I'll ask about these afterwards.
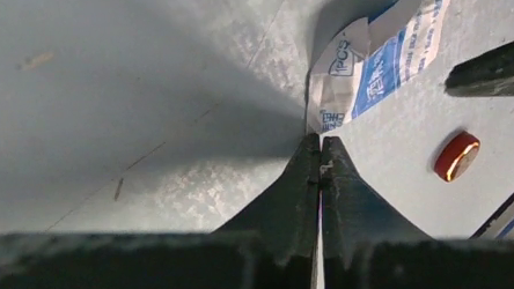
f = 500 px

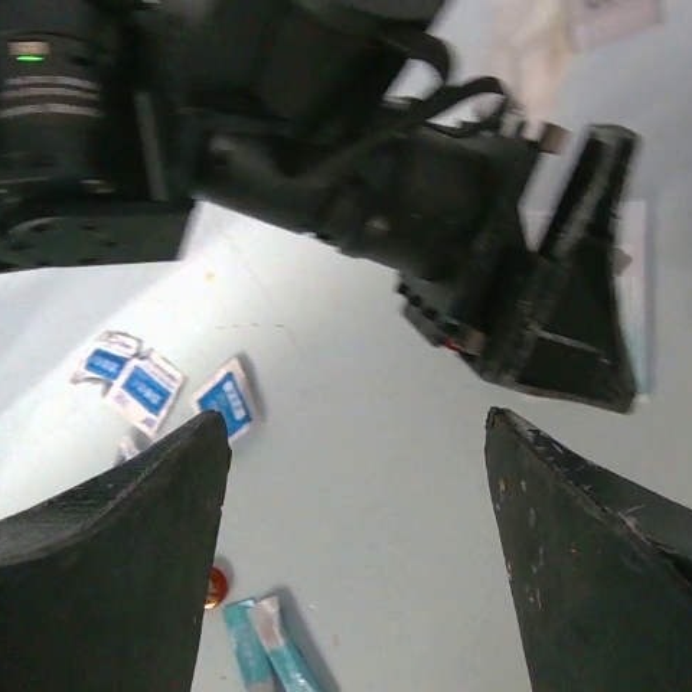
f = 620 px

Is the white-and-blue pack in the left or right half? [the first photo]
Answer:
right
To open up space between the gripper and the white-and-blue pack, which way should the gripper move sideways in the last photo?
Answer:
right
